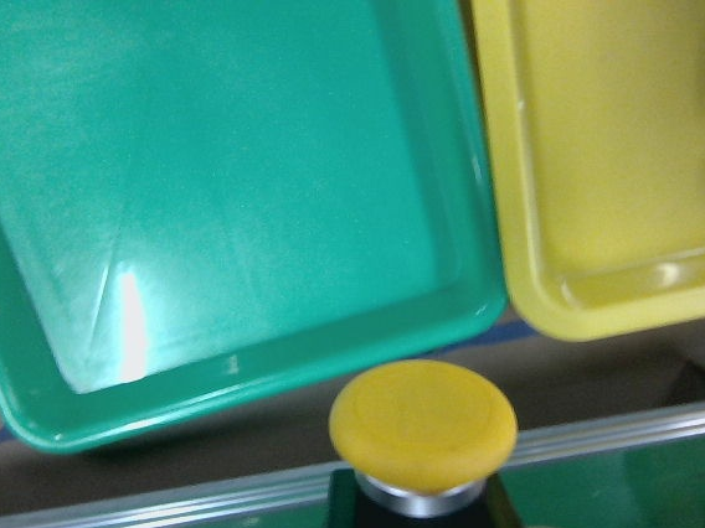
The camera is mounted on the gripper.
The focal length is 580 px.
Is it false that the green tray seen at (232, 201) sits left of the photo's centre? no
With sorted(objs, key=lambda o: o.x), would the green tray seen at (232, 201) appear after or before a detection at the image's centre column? before
